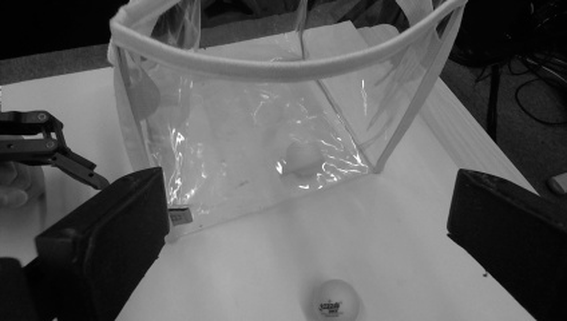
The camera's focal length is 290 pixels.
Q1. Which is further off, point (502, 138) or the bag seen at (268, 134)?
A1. point (502, 138)

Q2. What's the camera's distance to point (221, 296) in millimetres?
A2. 269 millimetres

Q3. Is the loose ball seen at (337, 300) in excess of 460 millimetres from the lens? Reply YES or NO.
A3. NO

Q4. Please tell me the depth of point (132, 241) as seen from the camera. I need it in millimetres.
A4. 66 millimetres

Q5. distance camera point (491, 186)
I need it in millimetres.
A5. 74 millimetres

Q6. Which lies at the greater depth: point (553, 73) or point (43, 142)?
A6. point (553, 73)

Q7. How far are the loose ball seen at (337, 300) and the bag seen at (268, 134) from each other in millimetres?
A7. 201 millimetres

